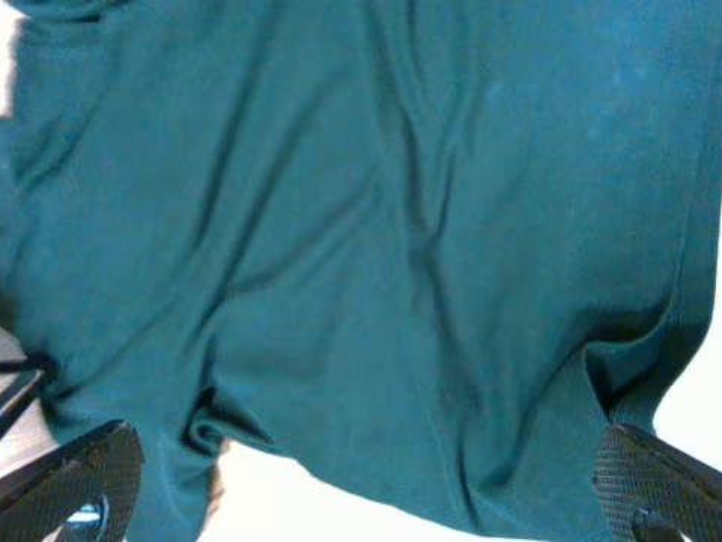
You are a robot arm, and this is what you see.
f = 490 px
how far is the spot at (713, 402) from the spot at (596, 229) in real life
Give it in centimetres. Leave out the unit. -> 10.9
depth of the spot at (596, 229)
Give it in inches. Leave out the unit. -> 10.1
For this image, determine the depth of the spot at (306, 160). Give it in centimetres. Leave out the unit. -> 31.2
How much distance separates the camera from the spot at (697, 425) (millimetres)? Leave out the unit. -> 257
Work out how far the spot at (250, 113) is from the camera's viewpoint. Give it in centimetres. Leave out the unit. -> 32.0
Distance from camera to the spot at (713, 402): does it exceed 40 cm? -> Nope
